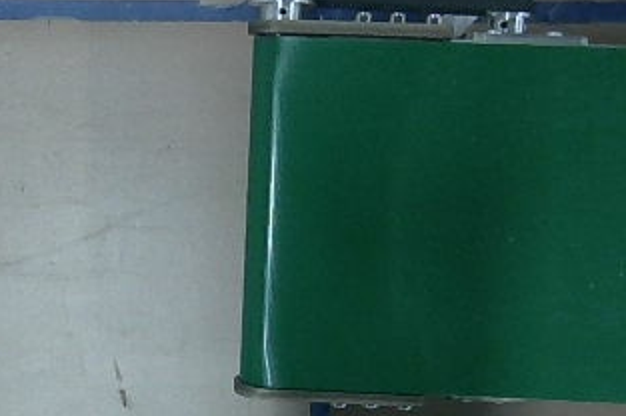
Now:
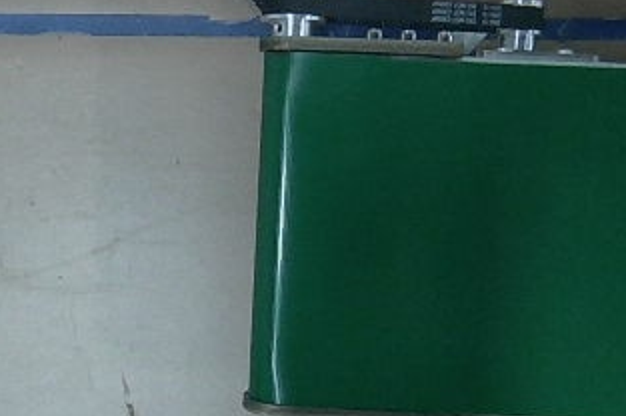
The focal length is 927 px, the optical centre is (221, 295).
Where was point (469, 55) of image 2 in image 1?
[458, 37]
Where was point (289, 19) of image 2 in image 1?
[277, 2]
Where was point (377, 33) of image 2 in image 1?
[366, 15]
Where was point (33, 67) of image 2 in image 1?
[22, 52]
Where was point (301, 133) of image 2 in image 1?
[290, 116]
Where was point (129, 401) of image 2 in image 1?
[121, 386]
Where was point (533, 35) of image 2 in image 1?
[522, 17]
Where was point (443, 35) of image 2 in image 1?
[432, 17]
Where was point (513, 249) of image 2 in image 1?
[503, 231]
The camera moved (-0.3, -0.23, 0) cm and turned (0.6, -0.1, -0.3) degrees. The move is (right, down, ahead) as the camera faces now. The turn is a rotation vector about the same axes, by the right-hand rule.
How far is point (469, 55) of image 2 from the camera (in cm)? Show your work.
Same point in image 1: (458, 37)
Lens distortion: small
Corrected for the turn = (458, 37) rotated by (-0.6, 0.1, 0.3) degrees = (460, 49)
Shift in x = 460 - 469 = -9 px, too small to triangulate
Estimated depth ≈ 37.7 cm
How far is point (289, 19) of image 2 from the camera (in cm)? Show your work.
Same point in image 1: (277, 2)
Lens distortion: small
Corrected for the turn = (277, 2) rotated by (-0.6, 0.1, 0.3) degrees = (280, 13)
Shift in x = 280 - 289 = -9 px, too small to triangulate
Estimated depth ≈ 37.2 cm
